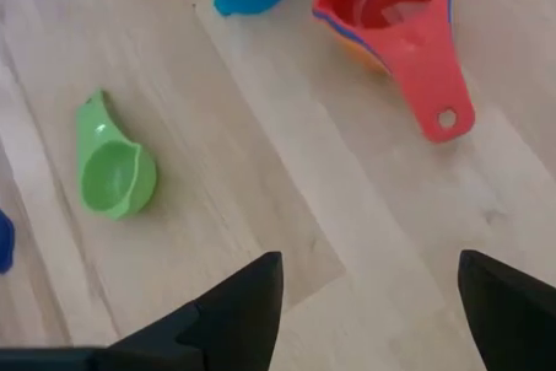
<question>How far from the camera would you say the red measuring cup at column 384, row 11 is?</question>
<answer>Approximately 0.272 metres.</answer>
<question>does the gripper need to shift right to line up with the red measuring cup at column 384, row 11</question>
<answer>Yep</answer>
